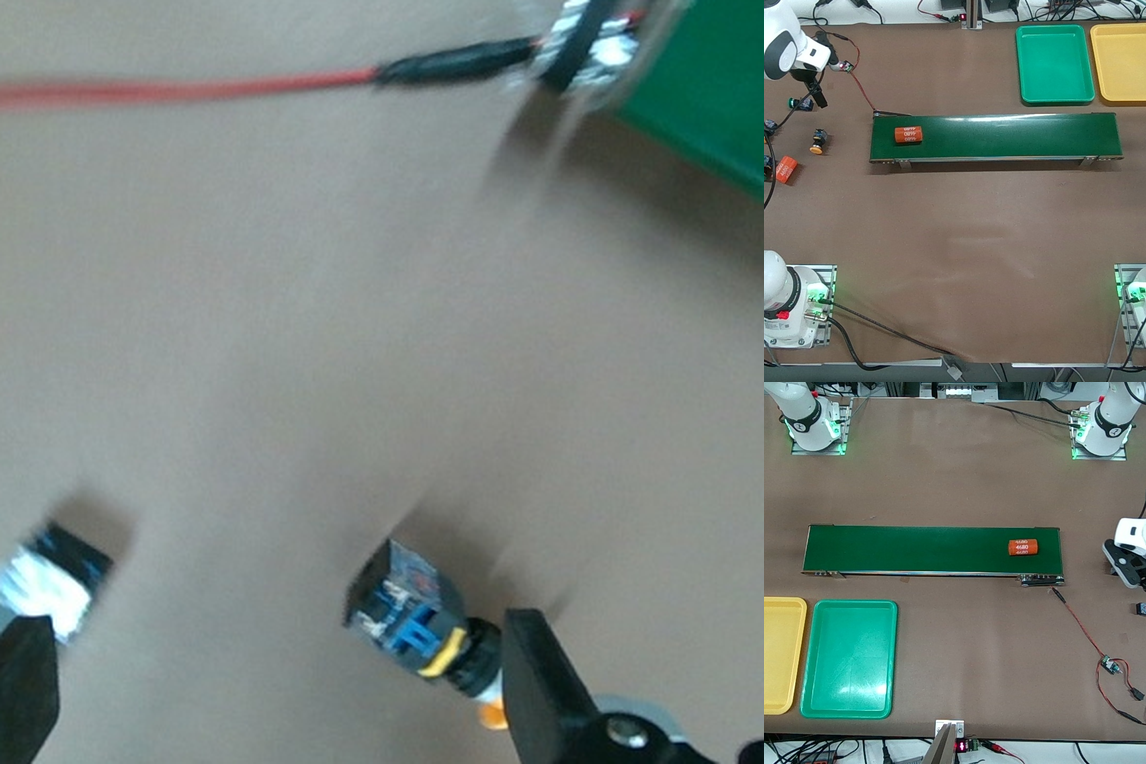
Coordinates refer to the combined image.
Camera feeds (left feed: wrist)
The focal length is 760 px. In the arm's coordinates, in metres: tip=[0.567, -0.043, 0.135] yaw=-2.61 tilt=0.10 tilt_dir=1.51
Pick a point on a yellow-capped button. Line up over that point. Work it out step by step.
Yellow-capped button: pixel (420, 614)
Where the gripper would land: (327, 433)
Gap right in the image ≈ 0.036 m
Gap up in the image ≈ -0.062 m
Image right, in the arm's axes = (cos(yaw), sin(yaw)) = (cos(-2.61), sin(-2.61)) = (-0.862, -0.507)
Image up, in the arm's axes = (-sin(yaw), cos(yaw)) = (0.507, -0.862)
Move = gap right × image right + gap up × image up = 0.036 × (-0.862, -0.507) + (-0.062) × (0.507, -0.862) = (-0.062, 0.035) m
New position = tip + move = (0.567, -0.043) + (-0.062, 0.035) = (0.505, -0.008) m
Length of the move = √((-0.062)² + 0.035²) = 0.071 m
Lined up before the move (within 0.02 m)? 0.071 ≥ 0.02, so no
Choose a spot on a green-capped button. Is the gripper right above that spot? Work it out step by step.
Green-capped button: pixel (27, 584)
Where the gripper would land: (327, 433)
Gap right in the image ≈ -0.117 m
Gap up in the image ≈ -0.052 m
Image right, in the arm's axes = (cos(yaw), sin(yaw)) = (cos(-2.61), sin(-2.61)) = (-0.862, -0.507)
Image up, in the arm's axes = (-sin(yaw), cos(yaw)) = (0.507, -0.862)
Move = gap right × image right + gap up × image up = -0.117 × (-0.862, -0.507) + (-0.052) × (0.507, -0.862) = (0.074, 0.104) m
New position = tip + move = (0.567, -0.043) + (0.074, 0.104) = (0.641, 0.061) m
Length of the move = √(0.074² + 0.104²) = 0.128 m
Lined up (within 0.02 m)? 0.128 ≥ 0.02, so no
